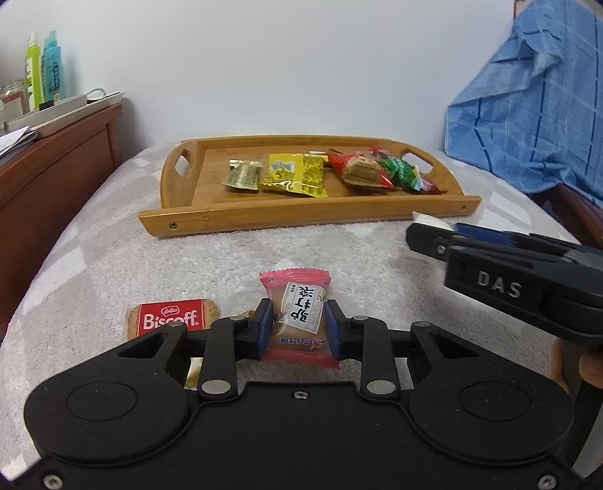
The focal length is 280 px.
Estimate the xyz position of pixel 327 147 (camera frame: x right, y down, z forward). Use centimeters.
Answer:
(4.6, -15.6, 46.6)

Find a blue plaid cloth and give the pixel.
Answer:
[535,113]

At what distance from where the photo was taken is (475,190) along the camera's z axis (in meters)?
0.403

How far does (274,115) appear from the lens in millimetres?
597

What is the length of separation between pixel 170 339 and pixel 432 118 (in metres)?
0.777

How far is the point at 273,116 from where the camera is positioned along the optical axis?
59.8 centimetres

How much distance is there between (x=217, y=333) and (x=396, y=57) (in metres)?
0.698

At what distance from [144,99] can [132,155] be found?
0.144 meters

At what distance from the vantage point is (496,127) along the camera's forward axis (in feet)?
2.011

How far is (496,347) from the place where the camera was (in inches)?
6.47

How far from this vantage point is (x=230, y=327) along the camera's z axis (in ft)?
0.312

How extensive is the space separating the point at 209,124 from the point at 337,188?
0.411 metres

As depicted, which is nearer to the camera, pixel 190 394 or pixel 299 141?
pixel 190 394

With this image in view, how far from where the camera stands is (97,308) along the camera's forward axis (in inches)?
6.95

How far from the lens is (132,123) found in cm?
53.7

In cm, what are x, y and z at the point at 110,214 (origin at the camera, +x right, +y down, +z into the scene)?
(-23.4, -2.9, 29.0)

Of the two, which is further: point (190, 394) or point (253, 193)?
point (253, 193)

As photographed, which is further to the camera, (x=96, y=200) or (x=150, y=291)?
(x=96, y=200)
